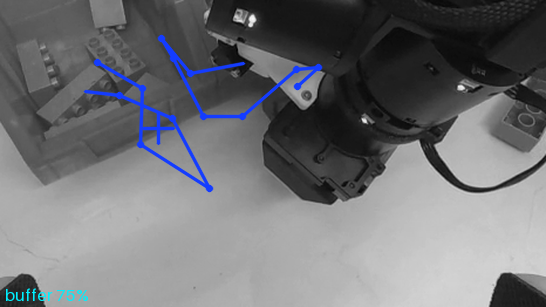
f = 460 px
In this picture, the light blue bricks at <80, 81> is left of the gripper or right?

Left for the light blue bricks at <80, 81>.

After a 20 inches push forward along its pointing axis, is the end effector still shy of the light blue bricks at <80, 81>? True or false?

false

